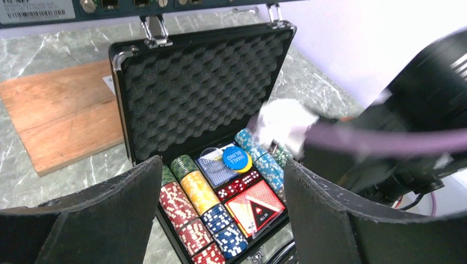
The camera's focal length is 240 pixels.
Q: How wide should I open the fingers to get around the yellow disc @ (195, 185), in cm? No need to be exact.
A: Approximately 4 centimeters
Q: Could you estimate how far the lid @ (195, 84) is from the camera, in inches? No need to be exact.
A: Approximately 14 inches
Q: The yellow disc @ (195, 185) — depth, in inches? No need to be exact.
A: Approximately 15 inches
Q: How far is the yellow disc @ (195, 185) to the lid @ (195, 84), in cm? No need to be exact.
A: Approximately 16 centimeters
